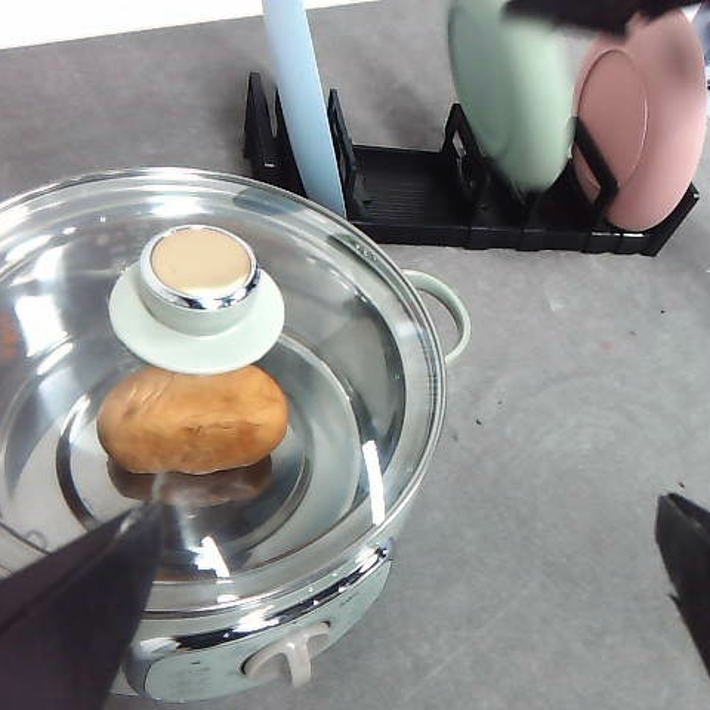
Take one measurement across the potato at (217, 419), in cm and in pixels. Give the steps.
True size ≈ 9.2 cm
Opposite edges: (98, 421), (286, 419)
Size in the image = √((286 − 98)² + (421 − 419)²) = 188 px
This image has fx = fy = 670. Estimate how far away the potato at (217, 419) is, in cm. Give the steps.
Distance from the camera = focal length × true size ÷ size in the image = 670 × 9.2 ÷ 188 = 32.8 cm
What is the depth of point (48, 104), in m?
0.588
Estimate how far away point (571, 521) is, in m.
0.473
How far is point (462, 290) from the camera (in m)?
0.588
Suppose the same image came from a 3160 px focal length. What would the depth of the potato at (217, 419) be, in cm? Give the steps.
Distance from the camera = focal length × true size ÷ size in the image = 3160 × 9.2 ÷ 188 = 154.6 cm
